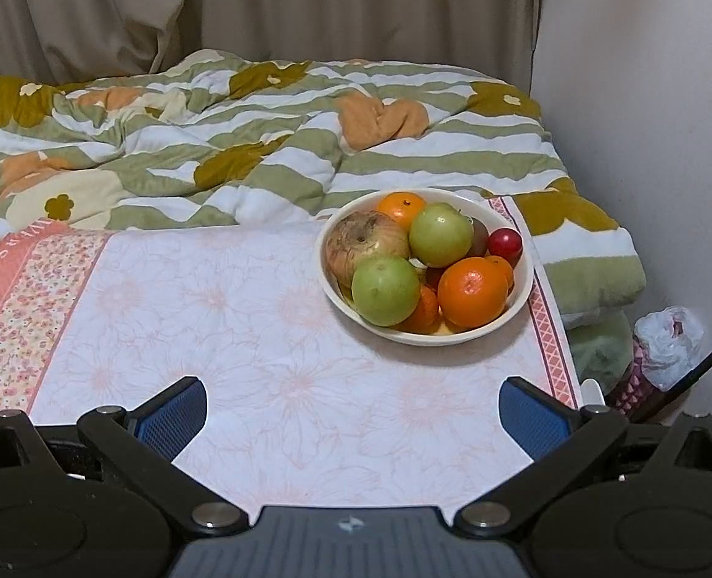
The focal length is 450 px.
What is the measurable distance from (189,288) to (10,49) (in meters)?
1.543

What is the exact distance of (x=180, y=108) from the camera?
1.074 metres

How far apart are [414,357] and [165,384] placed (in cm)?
20.8

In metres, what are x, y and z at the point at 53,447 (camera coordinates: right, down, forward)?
(-0.062, 0.033, 0.076)

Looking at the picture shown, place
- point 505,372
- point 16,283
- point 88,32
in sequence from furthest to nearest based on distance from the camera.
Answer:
point 88,32, point 16,283, point 505,372

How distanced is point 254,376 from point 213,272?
13.2 centimetres

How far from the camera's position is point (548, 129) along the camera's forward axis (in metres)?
1.249

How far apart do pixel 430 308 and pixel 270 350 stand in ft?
0.449

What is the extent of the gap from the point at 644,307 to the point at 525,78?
868mm

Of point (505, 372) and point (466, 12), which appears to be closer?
point (505, 372)

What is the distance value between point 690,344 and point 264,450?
73.0 centimetres

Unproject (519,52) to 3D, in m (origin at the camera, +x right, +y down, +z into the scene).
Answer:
(0.526, -0.751, 1.266)

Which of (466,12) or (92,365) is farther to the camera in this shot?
(466,12)

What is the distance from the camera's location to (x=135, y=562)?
0.044 meters

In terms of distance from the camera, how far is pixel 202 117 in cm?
108.5

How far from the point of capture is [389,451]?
1.045 feet

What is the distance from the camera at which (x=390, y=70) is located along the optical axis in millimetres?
1241

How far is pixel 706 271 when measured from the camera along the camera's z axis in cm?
64.1

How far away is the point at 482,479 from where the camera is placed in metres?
0.301

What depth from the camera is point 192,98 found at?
109.7cm

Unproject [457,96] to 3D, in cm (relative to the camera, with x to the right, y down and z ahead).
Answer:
(25.7, -48.1, 106.7)

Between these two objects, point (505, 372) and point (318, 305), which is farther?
point (318, 305)

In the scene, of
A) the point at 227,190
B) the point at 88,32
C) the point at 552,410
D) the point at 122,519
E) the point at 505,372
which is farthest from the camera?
the point at 88,32
